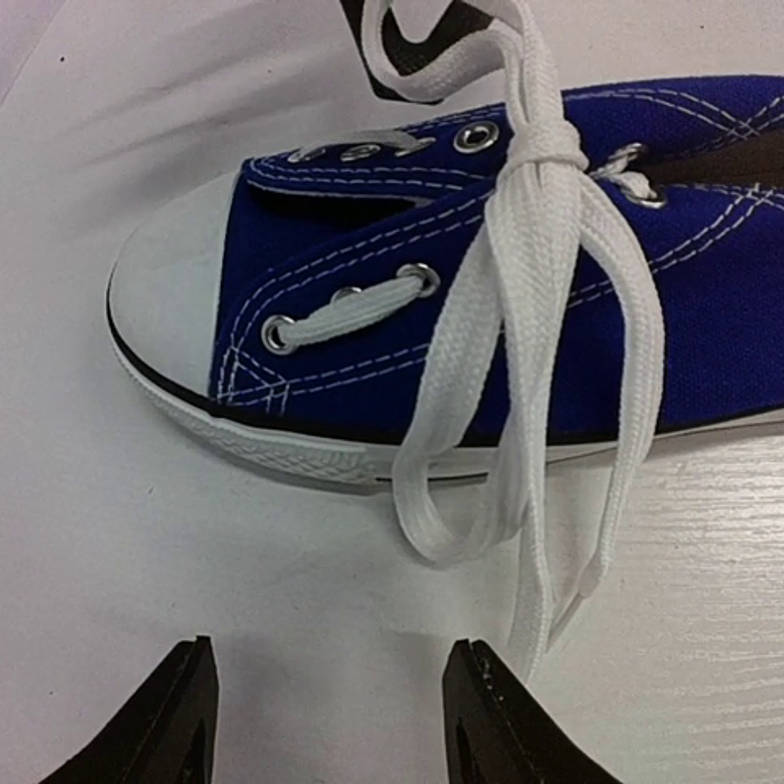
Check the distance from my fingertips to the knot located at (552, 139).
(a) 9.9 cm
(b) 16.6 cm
a
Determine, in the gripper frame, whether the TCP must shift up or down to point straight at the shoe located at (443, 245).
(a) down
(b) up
b
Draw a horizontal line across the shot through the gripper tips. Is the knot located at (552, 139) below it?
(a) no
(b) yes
a
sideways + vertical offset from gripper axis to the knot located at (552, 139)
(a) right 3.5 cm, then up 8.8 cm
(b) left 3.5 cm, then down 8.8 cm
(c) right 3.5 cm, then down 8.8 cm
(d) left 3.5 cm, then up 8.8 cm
a
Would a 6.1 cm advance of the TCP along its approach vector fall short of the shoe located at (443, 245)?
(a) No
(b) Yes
a
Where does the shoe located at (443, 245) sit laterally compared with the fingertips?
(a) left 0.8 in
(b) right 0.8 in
b
